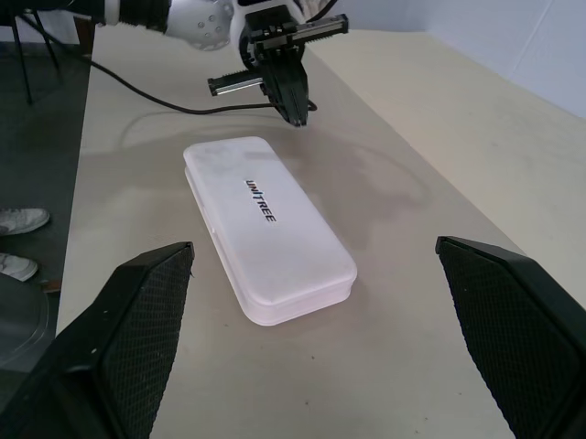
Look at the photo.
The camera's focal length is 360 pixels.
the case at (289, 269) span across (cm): 8.6
